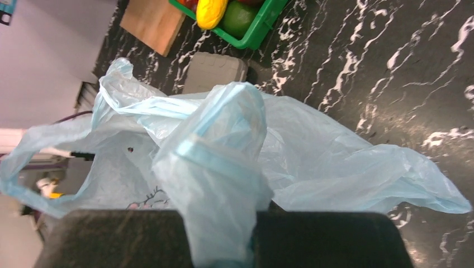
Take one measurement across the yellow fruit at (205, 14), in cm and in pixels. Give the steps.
Actual size ~ 4.7 cm
Edges: (196, 14), (223, 14)
Apparent size = 223 - 196 = 27 px
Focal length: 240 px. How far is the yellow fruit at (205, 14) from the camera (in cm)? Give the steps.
Depth = focal length * actual size / apparent size = 240 * 4.7 / 27 = 41.8 cm
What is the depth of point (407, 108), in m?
0.339
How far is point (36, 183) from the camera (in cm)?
88.3
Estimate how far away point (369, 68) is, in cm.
36.7
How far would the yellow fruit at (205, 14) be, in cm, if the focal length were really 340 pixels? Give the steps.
Depth = focal length * actual size / apparent size = 340 * 4.7 / 27 = 59.2 cm
